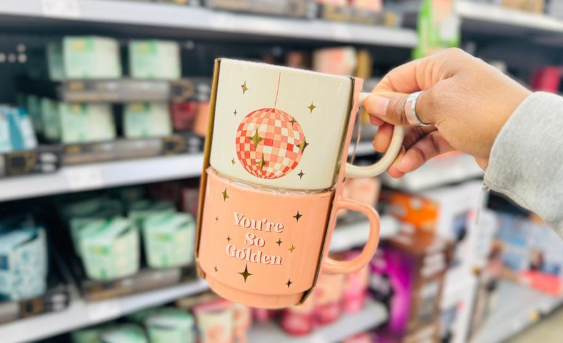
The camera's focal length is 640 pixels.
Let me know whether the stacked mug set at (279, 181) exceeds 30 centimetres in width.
No.

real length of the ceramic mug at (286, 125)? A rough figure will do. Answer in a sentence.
Tip to tip, the ceramic mug at (286, 125) measures about 13 centimetres.

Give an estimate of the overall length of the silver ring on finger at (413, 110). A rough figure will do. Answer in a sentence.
The estimate for the length of the silver ring on finger at (413, 110) is 2 centimetres.

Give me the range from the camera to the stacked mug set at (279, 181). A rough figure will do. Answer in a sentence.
Seen from the camera, the stacked mug set at (279, 181) lies at a depth of 43 centimetres.

